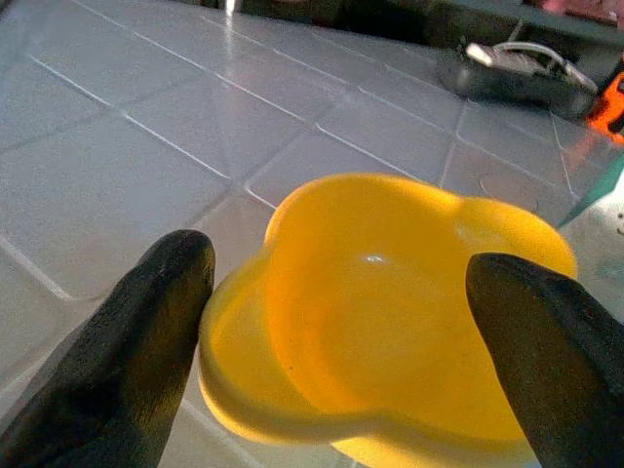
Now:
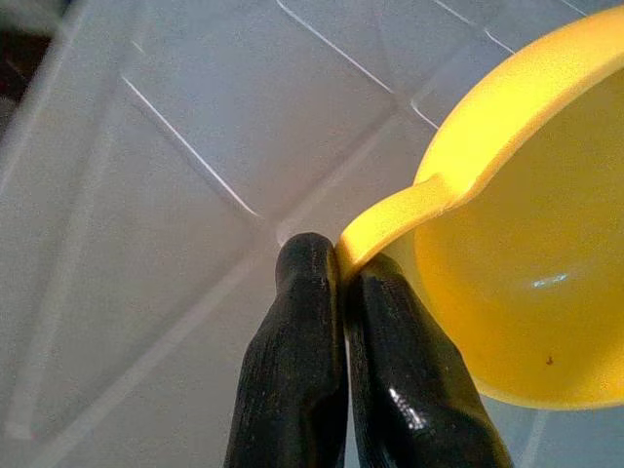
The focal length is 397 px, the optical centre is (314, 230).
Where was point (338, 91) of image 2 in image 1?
[176, 182]
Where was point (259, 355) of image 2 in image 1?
on the gripper
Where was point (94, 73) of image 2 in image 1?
out of view
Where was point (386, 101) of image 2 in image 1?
[221, 187]
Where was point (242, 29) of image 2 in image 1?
[86, 139]
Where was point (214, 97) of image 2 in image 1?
[49, 196]
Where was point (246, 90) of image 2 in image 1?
[83, 188]
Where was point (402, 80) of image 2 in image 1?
[237, 169]
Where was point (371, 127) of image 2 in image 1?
[205, 208]
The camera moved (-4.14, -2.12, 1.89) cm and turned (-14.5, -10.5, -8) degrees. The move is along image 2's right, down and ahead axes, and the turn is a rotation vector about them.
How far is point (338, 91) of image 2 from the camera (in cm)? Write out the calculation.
Same point in image 1: (176, 182)
Lens distortion: small
With the camera's turn undone = (176, 182) rotated by (14.5, 10.5, 8) degrees = (262, 65)
Shift in x = 262 - 338 = -76 px
Pixels from centre = 262 - 314 = -52 px
Depth = (focal length * move right - pixels from centre * move ahead) / shift = (397 * (-4.14) - (-52) * 1.89) / (-76) = (-1643.58 - (-98.28)) / (-76) = -1545.3 / (-76) = 20.3 cm
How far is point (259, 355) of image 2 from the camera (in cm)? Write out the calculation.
Same point in image 1: it moves with the camera, so can't triangulate
Estimated depth ≈ 6.2 cm
